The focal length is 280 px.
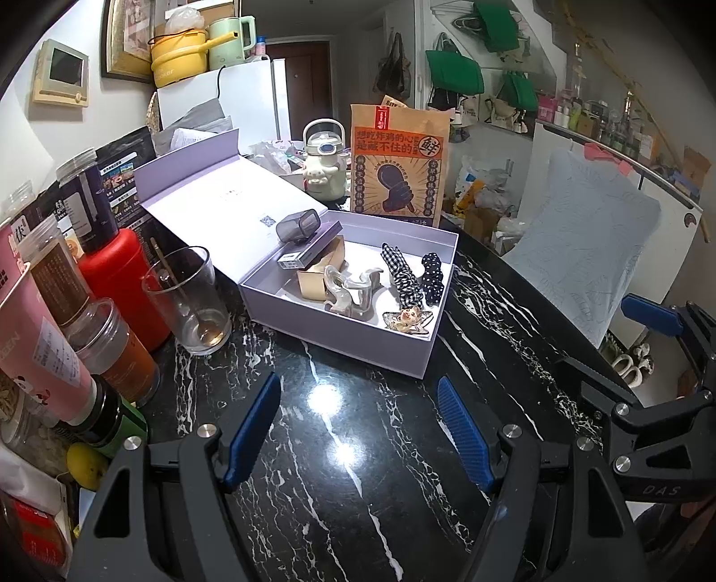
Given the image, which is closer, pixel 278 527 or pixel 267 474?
pixel 278 527

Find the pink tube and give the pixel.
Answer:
(43, 340)

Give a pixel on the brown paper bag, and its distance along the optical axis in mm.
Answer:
[398, 164], 384 mm

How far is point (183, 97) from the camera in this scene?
64.2 centimetres

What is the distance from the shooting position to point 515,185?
5.972 feet

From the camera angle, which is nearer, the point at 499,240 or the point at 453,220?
the point at 499,240

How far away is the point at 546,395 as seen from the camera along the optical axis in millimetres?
240

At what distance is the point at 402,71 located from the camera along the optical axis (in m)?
1.601

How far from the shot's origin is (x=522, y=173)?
1.723 meters

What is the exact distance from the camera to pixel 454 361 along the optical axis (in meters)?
0.285

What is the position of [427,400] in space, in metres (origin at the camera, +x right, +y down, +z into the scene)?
(0.069, 0.096, 0.253)

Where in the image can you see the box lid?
(224, 193)

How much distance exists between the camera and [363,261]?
1.389 feet

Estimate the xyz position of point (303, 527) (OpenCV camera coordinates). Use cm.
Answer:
(-4.3, 18.1, 16.4)

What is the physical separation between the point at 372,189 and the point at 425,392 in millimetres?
315

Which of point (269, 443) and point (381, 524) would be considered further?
point (269, 443)

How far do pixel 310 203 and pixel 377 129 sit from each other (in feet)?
0.541

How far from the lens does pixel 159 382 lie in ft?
0.855

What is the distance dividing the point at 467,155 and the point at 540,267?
5.527 ft

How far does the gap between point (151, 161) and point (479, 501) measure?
552mm
